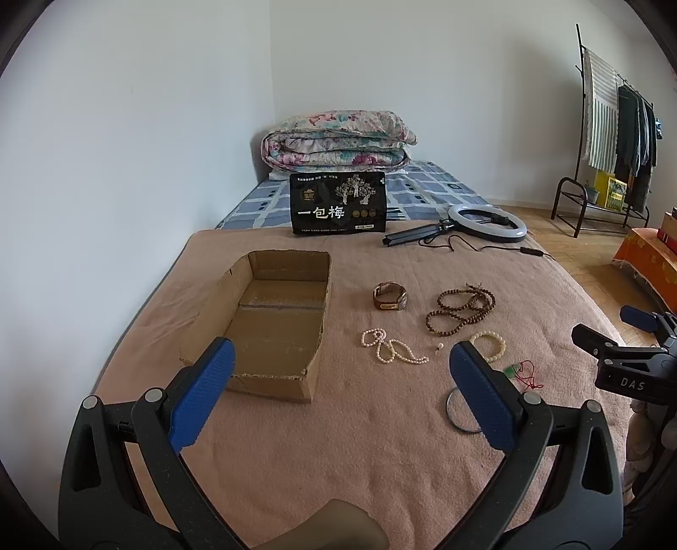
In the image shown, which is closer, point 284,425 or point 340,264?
point 284,425

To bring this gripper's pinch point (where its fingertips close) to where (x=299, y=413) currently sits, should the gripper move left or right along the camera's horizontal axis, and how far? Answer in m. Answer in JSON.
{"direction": "left", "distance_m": 0.047}

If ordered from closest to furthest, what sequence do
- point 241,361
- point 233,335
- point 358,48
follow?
point 241,361, point 233,335, point 358,48

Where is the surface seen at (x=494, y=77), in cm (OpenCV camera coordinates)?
(109.9, -133.8, 123.6)

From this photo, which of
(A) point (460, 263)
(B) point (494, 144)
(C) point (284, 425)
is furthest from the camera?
(B) point (494, 144)

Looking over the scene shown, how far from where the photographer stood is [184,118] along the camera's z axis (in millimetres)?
552

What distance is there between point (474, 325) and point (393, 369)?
159mm

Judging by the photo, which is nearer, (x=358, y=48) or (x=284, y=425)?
(x=284, y=425)

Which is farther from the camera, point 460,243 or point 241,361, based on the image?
point 460,243

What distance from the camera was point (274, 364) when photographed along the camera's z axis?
325 millimetres

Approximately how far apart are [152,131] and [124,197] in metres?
0.18

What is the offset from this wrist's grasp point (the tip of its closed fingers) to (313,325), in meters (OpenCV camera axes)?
(-0.039, 0.055, 0.257)

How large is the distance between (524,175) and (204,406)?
2.31 m

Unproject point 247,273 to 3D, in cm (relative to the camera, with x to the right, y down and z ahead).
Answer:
(-17.5, 1.4, 47.4)

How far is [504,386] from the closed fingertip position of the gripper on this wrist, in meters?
0.08

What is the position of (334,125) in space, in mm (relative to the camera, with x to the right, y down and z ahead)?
(-21, -644, 1073)

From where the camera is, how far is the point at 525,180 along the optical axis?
1643mm

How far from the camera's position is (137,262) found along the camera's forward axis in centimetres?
43.4

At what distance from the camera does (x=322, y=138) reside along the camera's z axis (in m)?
1.13

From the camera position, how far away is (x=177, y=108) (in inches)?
19.99

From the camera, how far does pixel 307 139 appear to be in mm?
1124

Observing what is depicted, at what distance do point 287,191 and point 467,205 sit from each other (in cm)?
71.2

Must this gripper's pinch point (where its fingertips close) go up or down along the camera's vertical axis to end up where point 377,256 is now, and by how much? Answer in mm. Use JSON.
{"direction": "up", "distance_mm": 56}

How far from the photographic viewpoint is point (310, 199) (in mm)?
616

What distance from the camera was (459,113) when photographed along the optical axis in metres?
1.42

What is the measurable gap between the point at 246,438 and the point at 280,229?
1.769ft

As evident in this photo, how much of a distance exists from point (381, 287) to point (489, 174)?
1760 mm
